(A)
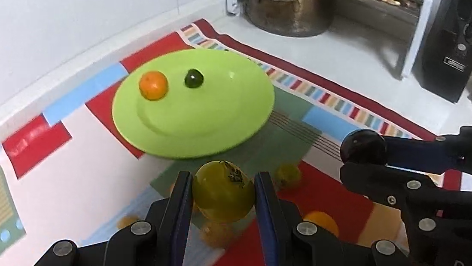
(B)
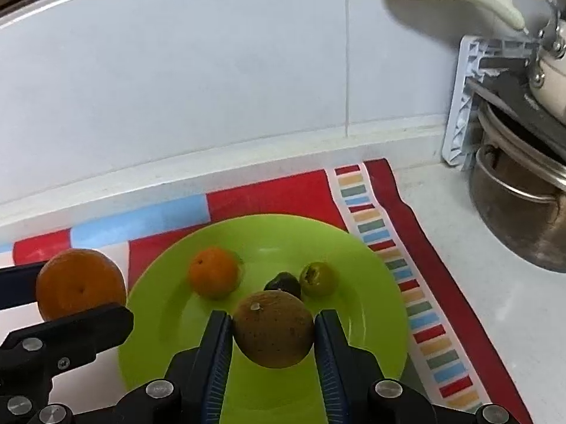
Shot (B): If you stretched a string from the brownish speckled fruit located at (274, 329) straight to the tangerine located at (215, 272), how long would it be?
About 0.172 metres apart.

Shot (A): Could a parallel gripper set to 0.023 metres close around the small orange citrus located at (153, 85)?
No

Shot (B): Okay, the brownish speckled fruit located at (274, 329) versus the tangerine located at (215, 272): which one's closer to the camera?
The brownish speckled fruit is nearer the lens.

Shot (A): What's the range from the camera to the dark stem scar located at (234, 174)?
0.110 metres, roughly.

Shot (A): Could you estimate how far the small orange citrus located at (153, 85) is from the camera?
The camera is 0.350 metres from the small orange citrus located at (153, 85).

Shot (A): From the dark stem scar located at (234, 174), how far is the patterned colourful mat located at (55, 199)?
Approximately 0.263 metres.

